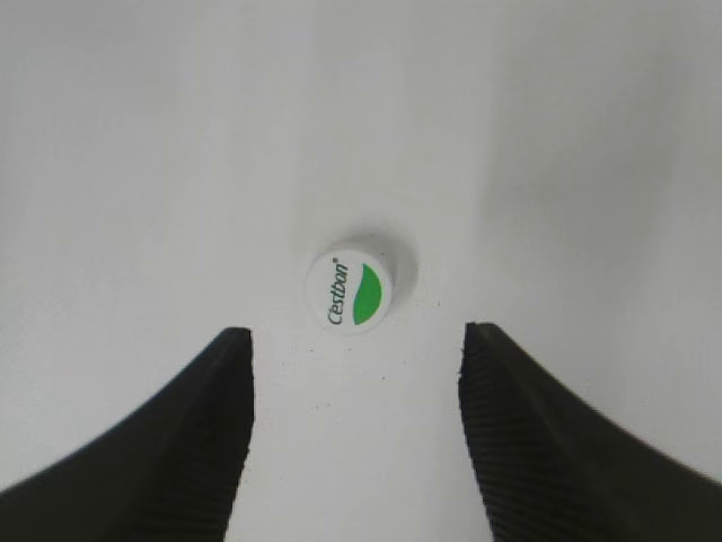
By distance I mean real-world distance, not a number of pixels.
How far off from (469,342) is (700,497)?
2.03 inches

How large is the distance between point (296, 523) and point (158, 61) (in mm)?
174

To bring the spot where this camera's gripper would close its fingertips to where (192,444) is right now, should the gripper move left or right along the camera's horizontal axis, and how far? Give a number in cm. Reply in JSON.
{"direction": "left", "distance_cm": 2.4}

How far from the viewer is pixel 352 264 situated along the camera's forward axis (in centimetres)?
18.6

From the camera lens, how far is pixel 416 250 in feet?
0.62

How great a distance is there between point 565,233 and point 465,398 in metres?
0.09

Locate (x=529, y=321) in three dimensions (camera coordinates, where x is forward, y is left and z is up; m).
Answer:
(0.190, -0.057, -0.024)

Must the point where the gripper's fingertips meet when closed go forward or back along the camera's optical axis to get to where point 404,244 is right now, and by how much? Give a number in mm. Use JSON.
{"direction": "forward", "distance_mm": 69}

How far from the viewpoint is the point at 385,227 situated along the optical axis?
189 mm

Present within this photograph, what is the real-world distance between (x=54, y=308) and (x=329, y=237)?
117 millimetres

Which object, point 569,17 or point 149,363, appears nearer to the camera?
point 569,17

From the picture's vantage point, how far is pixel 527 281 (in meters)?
0.19

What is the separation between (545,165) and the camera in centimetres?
18.1

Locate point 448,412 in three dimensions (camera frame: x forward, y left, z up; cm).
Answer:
(19.8, -3.0, -5.8)

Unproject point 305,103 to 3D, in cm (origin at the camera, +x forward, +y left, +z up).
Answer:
(18.4, 1.9, 4.9)

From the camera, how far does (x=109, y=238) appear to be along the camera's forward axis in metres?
0.20

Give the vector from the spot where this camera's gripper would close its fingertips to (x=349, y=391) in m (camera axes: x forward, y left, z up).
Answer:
(0.079, 0.004, -0.025)

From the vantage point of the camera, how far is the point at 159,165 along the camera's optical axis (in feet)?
0.63

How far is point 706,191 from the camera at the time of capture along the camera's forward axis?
17.7cm

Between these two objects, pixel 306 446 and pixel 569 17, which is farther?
pixel 306 446

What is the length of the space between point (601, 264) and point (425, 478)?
98mm

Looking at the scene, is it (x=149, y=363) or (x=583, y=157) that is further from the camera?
(x=149, y=363)

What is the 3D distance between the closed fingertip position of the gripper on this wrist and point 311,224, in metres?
0.08

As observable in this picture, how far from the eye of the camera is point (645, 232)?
181mm
